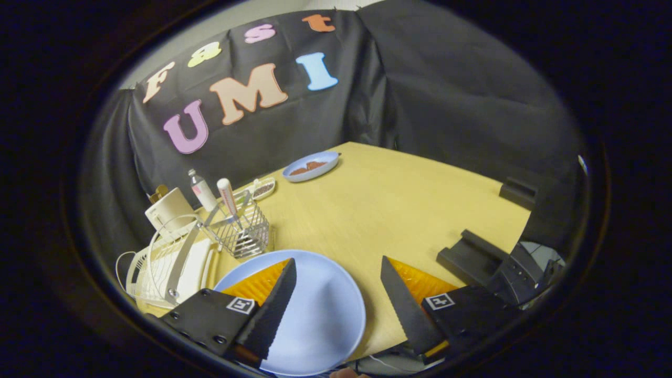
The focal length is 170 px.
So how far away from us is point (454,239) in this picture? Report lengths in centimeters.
Depth: 18.9 centimeters.
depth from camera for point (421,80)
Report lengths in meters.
Around 0.594 meters.
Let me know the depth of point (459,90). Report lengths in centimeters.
Estimated at 47.4 centimeters.
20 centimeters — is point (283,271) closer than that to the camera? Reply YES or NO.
YES
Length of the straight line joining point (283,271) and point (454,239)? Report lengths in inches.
About 8.4 inches apart.
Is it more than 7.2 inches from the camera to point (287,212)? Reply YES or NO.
YES
